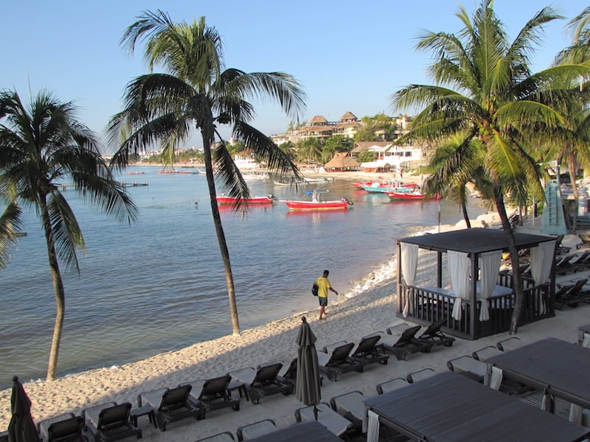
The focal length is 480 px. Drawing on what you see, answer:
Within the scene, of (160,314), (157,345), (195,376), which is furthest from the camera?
(160,314)

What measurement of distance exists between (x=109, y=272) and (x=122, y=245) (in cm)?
1040

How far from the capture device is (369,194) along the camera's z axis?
73.9 m

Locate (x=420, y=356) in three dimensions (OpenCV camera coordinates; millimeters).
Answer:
(2426, 2626, 9344)

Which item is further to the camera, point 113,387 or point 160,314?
point 160,314

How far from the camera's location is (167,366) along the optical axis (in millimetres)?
10805

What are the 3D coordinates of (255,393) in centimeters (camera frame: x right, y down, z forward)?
(-63, 276, 771)

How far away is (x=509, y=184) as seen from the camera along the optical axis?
909cm

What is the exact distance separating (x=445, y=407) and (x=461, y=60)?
7.56 metres

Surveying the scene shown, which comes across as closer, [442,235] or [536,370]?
[536,370]

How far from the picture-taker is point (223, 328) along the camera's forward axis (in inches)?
618

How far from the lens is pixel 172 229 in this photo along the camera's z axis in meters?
46.3

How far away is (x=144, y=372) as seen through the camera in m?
10.4

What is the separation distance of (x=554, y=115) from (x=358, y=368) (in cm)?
559

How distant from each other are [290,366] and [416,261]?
15.0ft

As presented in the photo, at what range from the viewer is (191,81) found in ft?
37.4

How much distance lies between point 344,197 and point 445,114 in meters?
59.1

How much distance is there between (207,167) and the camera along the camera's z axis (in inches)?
452

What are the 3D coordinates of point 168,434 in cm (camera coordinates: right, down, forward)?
(-180, 303, 684)

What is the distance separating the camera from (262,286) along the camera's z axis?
2197 cm

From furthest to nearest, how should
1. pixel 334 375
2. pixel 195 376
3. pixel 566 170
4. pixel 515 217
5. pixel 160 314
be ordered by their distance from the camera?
pixel 566 170
pixel 515 217
pixel 160 314
pixel 195 376
pixel 334 375

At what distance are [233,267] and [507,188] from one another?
63.6ft

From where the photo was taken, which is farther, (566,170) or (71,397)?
(566,170)
